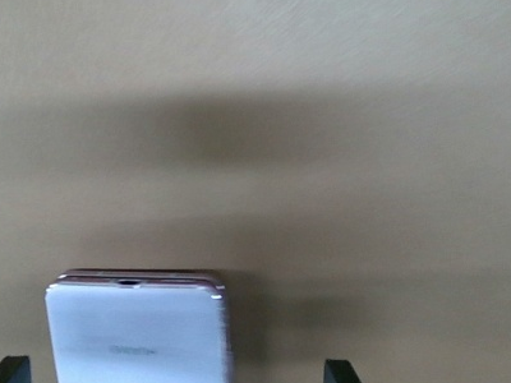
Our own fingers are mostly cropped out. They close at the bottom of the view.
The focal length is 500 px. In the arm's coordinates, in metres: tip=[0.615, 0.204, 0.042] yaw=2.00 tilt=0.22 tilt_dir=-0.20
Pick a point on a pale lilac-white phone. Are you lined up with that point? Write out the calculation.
Pale lilac-white phone: at (142, 352)
Going straight down, the gripper lands at: (193, 322)
Gap right in the image: about -0.021 m
Gap up in the image: about -0.016 m
Image right, in the arm's axes = (cos(yaw), sin(yaw)) = (cos(2.00), sin(2.00)) = (-0.416, 0.909)
Image up, in the arm's axes = (-sin(yaw), cos(yaw)) = (-0.909, -0.416)
Move = gap right * image right + gap up * image up = -0.021 * (-0.416, 0.909) + (-0.016) * (-0.909, -0.416) = (0.023, -0.012) m
New position = tip + move = (0.615, 0.204) + (0.023, -0.012) = (0.638, 0.192) m
Distance to move = sqrt(0.023^2 + (-0.012)^2) = 0.026 m
Lined up (within 0.02 m)? 0.026 >= 0.02, so no
